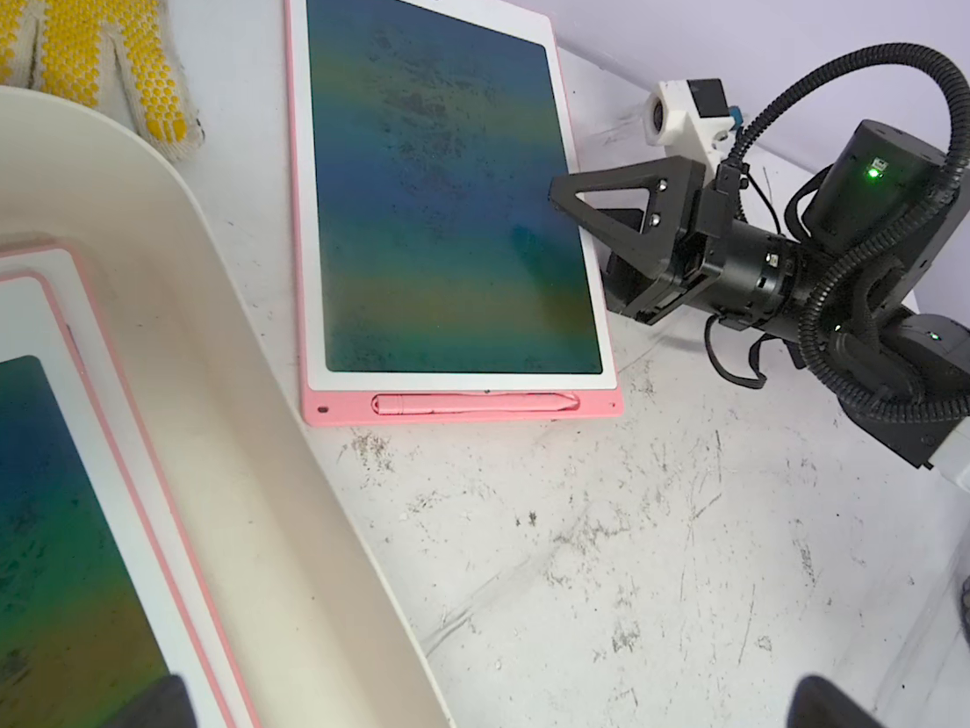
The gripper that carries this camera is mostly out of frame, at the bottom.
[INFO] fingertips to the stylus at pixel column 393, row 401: 218 mm.
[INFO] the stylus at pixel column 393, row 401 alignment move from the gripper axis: Left 56 mm, down 60 mm.
